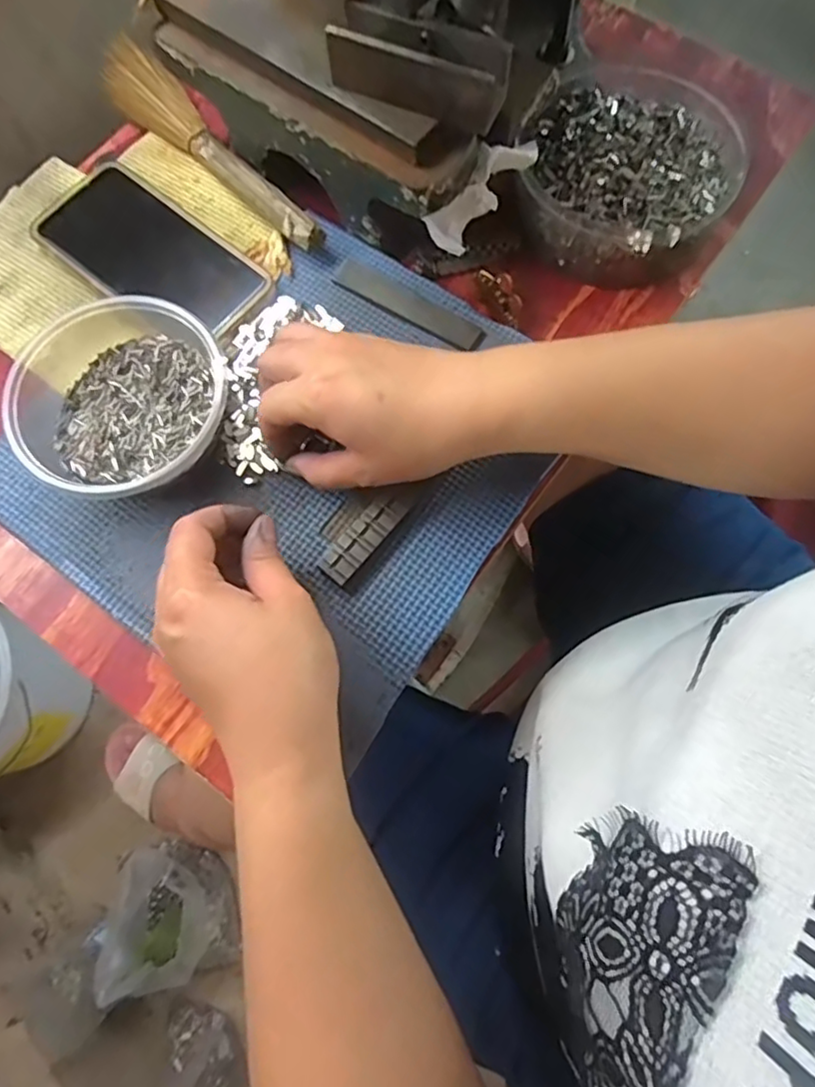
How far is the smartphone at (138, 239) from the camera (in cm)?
38.3
